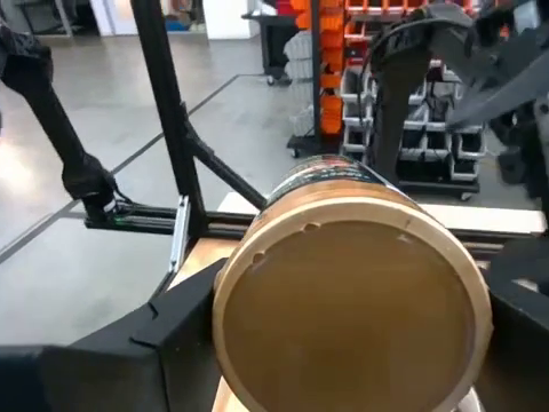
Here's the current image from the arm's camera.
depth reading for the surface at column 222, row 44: 19.1 feet
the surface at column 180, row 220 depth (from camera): 2.5 feet
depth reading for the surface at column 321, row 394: 0.3 feet
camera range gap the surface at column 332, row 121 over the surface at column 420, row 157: 1.9 feet
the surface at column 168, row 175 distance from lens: 9.7 feet
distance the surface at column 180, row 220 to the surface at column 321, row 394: 2.3 feet
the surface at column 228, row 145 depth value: 10.5 feet
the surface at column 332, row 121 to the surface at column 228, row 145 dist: 3.1 feet
